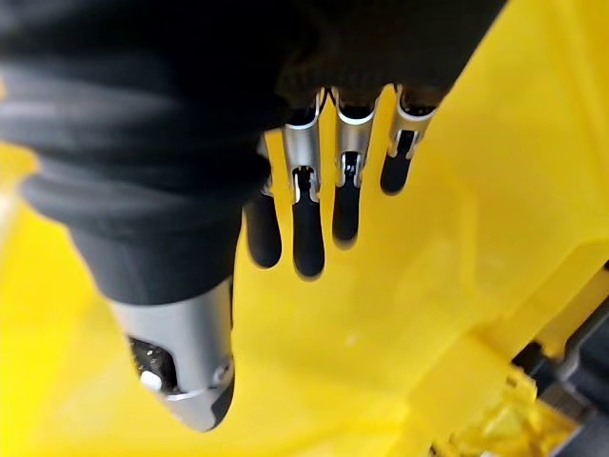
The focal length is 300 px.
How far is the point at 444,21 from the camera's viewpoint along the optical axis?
0.06 metres

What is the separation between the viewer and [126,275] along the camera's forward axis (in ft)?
0.19

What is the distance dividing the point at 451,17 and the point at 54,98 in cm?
6.9

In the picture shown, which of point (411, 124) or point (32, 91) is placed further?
point (411, 124)

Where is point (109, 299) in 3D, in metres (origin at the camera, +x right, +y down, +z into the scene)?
(-0.039, 0.012, 0.063)

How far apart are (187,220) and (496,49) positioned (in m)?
0.20

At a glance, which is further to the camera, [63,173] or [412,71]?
[412,71]

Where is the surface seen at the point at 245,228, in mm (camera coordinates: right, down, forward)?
(-23, -7, 146)

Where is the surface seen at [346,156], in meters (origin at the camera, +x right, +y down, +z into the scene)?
(0.022, -0.034, 0.119)

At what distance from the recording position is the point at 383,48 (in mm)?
60

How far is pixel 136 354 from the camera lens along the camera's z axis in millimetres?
69

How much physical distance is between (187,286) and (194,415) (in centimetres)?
4.0

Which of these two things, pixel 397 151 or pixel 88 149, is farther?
pixel 397 151

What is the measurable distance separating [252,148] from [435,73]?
0.05 meters

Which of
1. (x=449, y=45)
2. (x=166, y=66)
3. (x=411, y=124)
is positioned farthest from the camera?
(x=411, y=124)

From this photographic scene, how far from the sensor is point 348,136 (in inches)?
4.44

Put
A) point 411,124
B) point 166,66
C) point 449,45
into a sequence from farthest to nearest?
point 411,124 > point 449,45 > point 166,66

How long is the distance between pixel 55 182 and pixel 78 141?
0.034ft

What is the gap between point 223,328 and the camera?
7.4 centimetres

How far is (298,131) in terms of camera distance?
0.11 m

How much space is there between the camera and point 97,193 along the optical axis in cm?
5.0

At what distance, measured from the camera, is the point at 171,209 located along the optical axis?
0.05m

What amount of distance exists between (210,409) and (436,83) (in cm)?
10.4
